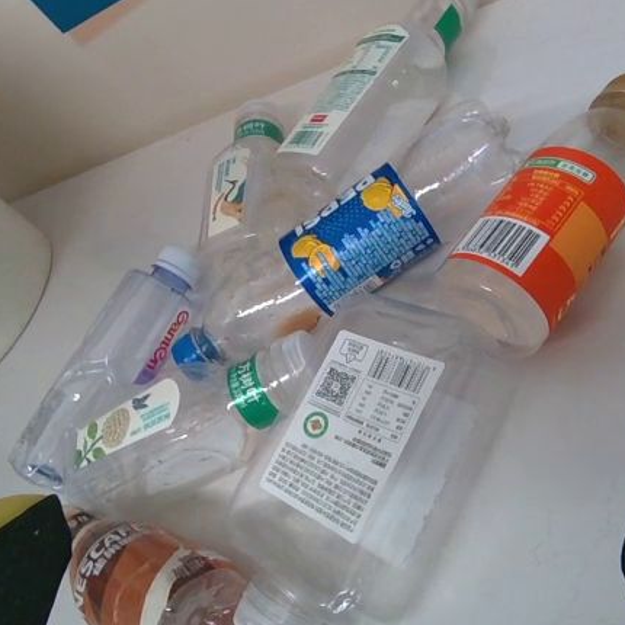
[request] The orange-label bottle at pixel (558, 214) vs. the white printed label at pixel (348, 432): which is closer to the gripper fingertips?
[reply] white printed label
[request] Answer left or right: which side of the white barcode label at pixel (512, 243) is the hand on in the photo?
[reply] left
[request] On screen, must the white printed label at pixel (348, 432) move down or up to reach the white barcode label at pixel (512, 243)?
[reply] up
